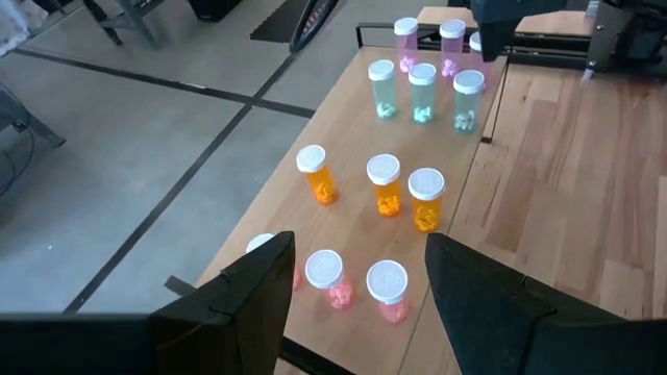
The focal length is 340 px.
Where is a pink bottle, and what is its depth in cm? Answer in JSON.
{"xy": [325, 275], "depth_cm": 23.0}
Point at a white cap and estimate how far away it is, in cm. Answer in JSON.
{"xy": [388, 275], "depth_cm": 21.9}
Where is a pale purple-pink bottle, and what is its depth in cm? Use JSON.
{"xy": [452, 29], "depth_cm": 36.9}
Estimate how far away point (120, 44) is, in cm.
330.2
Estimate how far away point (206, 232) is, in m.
1.672
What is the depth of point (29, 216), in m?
2.052
